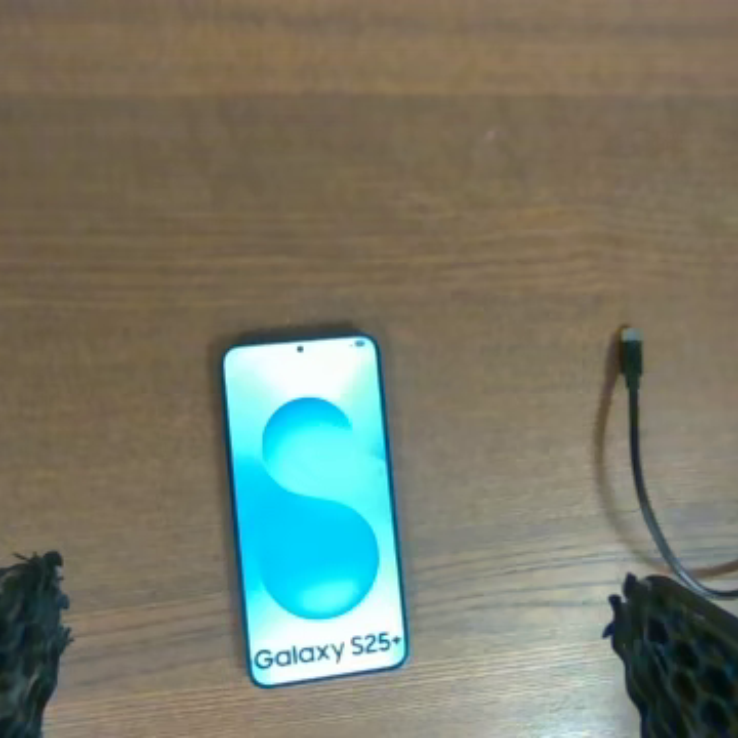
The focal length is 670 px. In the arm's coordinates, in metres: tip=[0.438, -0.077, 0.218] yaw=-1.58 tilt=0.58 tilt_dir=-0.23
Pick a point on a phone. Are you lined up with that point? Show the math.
Phone: pixel (304, 388)
Where the gripper would land: (282, 491)
Gap right in the picture ≈ 0.010 m
Gap up in the picture ≈ 0.048 m
Picture right, in the arm's axes = (cos(yaw), sin(yaw)) = (cos(-1.58), sin(-1.58)) = (-0.009, -1.000)
Picture up, in the arm's axes = (-sin(yaw), cos(yaw)) = (1.000, -0.009)
Move = gap right × picture right + gap up × picture up = 0.010 × (-0.009, -1.000) + 0.048 × (1.000, -0.009) = (0.048, -0.010) m
Target = tip + move = (0.438, -0.077) + (0.048, -0.010) = (0.486, -0.087) m
Distance to move = √(0.048² + (-0.010)²) = 0.049 m
Lined up (within 0.02 m)? 0.049 ≥ 0.02, so no
